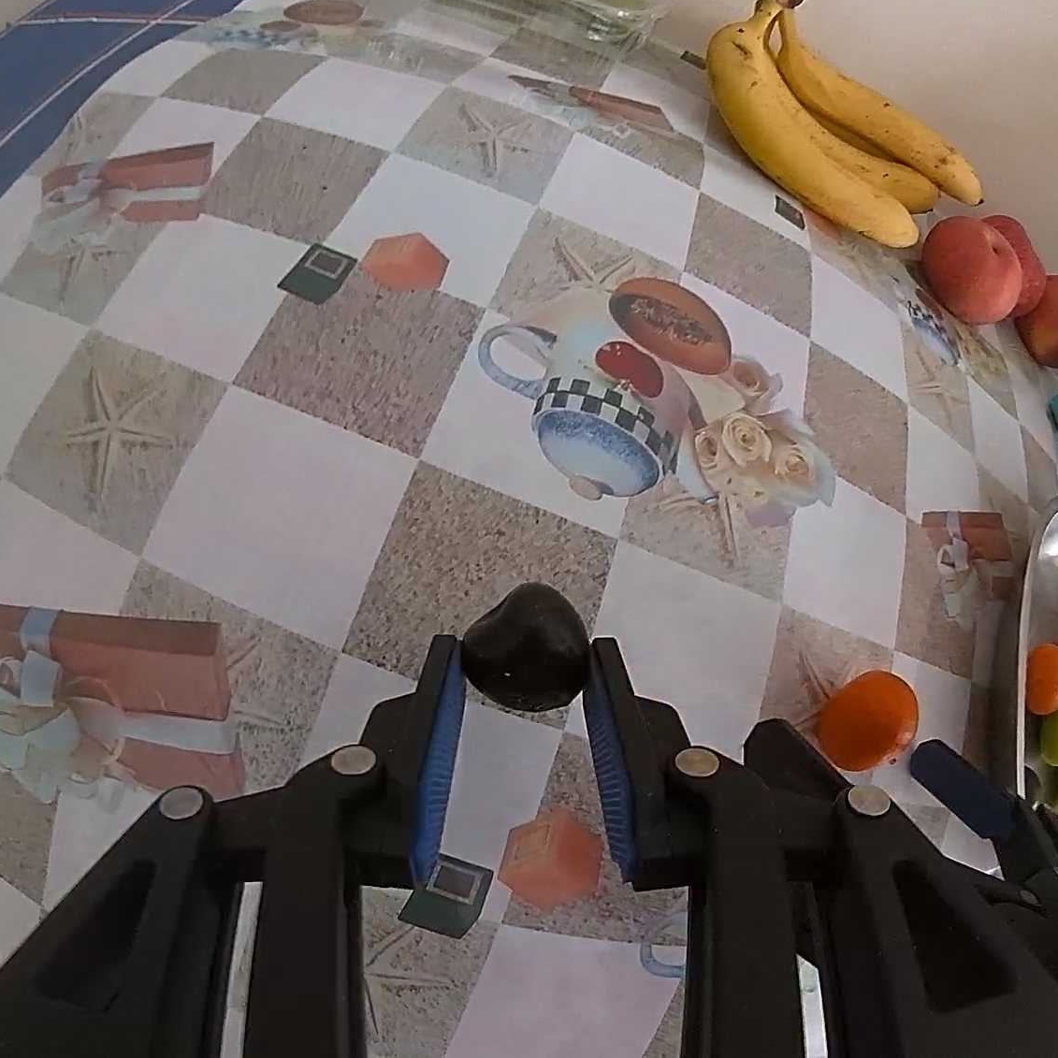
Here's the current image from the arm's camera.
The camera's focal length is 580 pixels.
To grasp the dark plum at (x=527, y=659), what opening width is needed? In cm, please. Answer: 2.6 centimeters.
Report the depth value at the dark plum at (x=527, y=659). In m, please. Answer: 0.107 meters.
